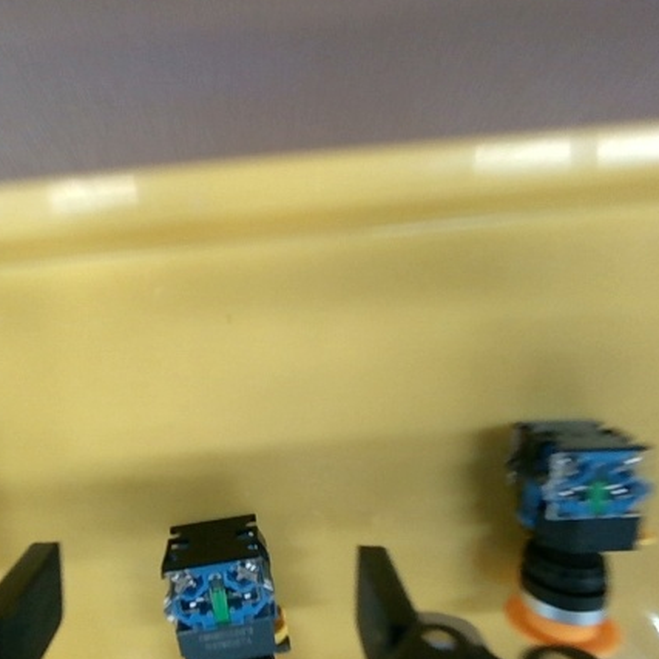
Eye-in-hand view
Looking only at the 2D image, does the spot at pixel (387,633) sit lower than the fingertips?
Yes.
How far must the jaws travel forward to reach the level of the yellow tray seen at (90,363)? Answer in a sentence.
For the fingertips to be even with the yellow tray seen at (90,363), the arm must advance 0.050 meters.
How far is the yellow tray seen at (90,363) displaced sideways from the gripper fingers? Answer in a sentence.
Taken left-right from the claw, the yellow tray seen at (90,363) is located 0.045 meters left.
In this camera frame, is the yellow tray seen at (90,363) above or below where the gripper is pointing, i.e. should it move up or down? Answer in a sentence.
Aiming the end effector at the yellow tray seen at (90,363) requires, in the camera image, a move up.
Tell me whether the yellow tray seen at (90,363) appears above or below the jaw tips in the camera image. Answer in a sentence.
In the camera image, the yellow tray seen at (90,363) is above the jaw tips.
